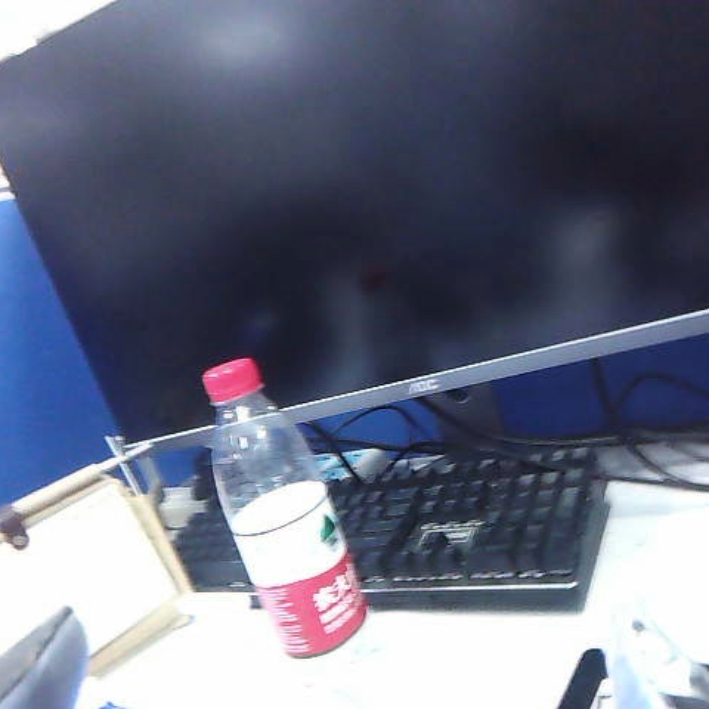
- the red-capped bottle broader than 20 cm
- no
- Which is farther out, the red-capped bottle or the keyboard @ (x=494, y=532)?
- the keyboard
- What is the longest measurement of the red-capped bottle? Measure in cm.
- 19.0 cm
